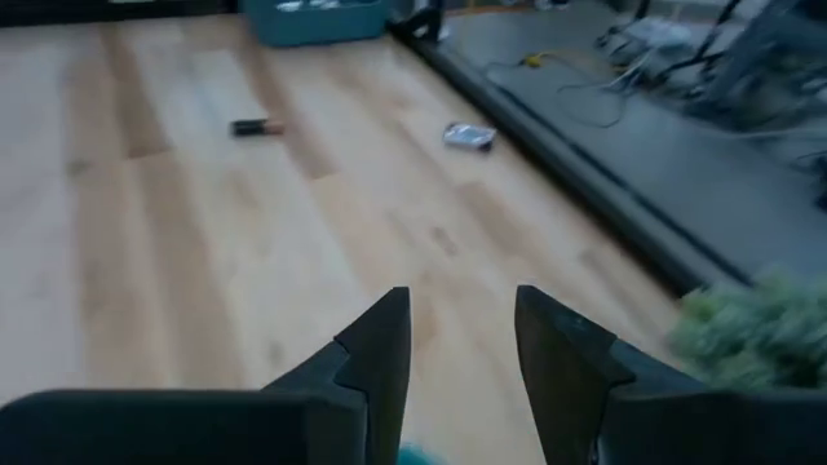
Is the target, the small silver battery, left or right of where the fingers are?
right

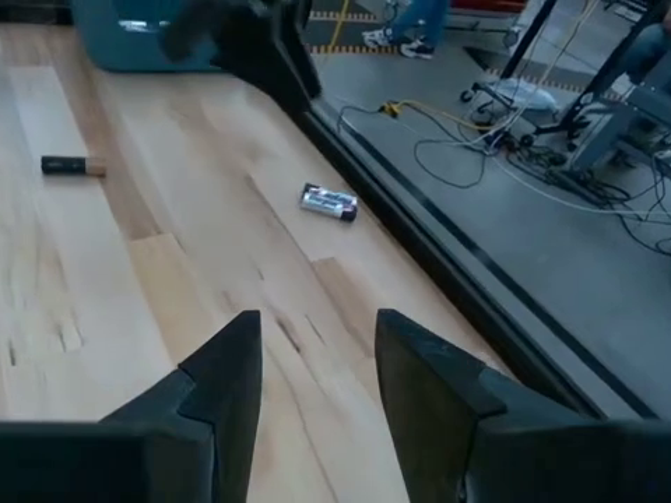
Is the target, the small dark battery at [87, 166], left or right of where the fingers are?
left

